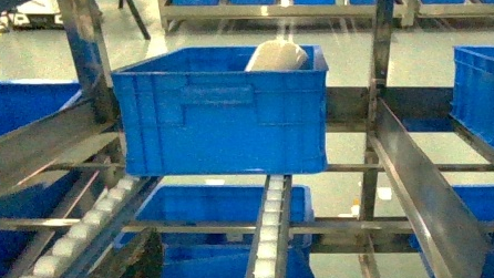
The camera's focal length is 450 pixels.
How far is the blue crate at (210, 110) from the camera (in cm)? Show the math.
Actual size ≈ 30.0 cm
Endpoints: (122, 111), (325, 109)
Size in pixels = sqrt((325 - 122)^2 + (111 - 109)^2) = 203 px
Distance = focal length * actual size / size in pixels = 450 * 30.0 / 203 = 66.5 cm
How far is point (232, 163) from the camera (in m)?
0.687
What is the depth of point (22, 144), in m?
0.781
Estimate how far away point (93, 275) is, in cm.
8.0
